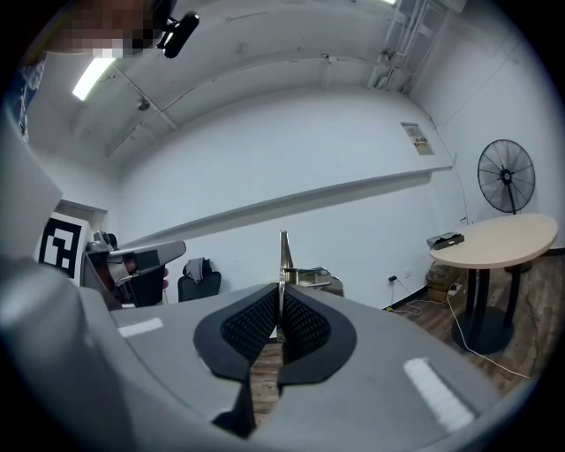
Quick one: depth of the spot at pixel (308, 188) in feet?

4.0

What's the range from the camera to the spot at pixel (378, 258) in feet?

4.1

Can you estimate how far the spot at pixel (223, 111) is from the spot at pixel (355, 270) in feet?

8.7

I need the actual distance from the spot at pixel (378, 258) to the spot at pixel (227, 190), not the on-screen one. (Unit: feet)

5.8

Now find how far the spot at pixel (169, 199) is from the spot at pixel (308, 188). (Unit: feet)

5.5

